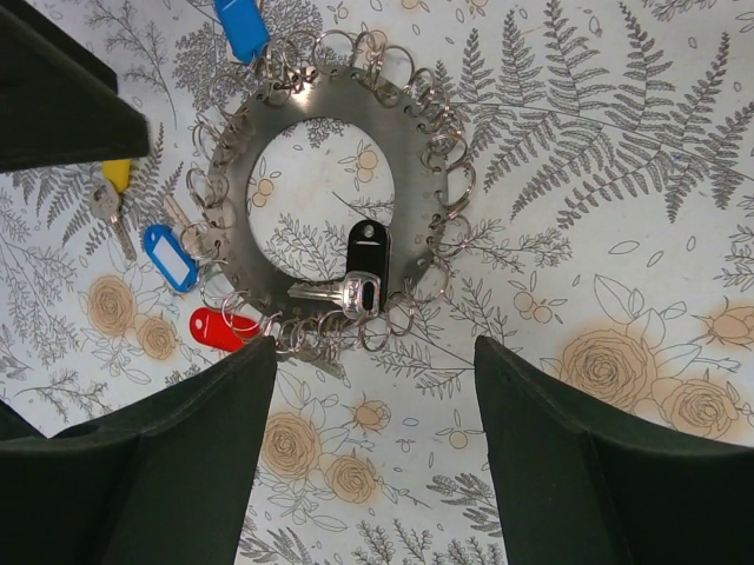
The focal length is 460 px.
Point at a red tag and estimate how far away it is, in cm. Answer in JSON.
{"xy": [210, 330], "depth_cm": 27.2}
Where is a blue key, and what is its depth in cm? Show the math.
Pixel: (239, 17)
Endpoints: (226, 34), (262, 19)
Size in the image = sqrt((262 - 226)^2 + (34 - 19)^2) = 39 px
Real size ≈ 2.2 cm
Depth = focal length * real size / size in the image = 460 * 2.2 / 39 = 25.9 cm
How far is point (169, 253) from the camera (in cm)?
27.7
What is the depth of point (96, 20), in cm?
28.5
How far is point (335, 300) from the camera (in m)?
0.25
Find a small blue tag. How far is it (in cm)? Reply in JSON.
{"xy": [177, 265], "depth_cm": 27.4}
